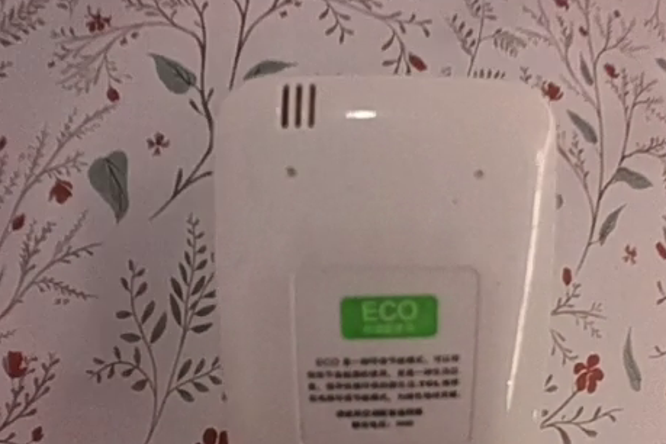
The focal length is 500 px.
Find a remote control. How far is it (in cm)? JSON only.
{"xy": [386, 229], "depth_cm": 7.4}
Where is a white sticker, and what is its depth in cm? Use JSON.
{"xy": [386, 357], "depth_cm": 7.6}
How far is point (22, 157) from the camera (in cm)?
18.6
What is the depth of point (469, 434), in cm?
7.8
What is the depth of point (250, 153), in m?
0.072
